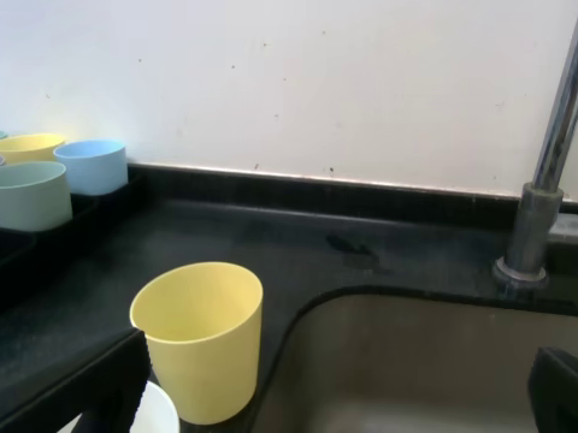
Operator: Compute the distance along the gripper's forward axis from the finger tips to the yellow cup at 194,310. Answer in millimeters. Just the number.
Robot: 139
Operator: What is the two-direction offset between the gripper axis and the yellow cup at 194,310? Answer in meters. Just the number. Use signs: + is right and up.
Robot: (-0.103, -0.108)
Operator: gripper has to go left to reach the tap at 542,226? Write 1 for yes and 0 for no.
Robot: 0
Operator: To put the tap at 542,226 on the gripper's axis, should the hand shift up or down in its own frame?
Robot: down
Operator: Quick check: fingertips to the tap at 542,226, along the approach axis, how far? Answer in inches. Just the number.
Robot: 10.3
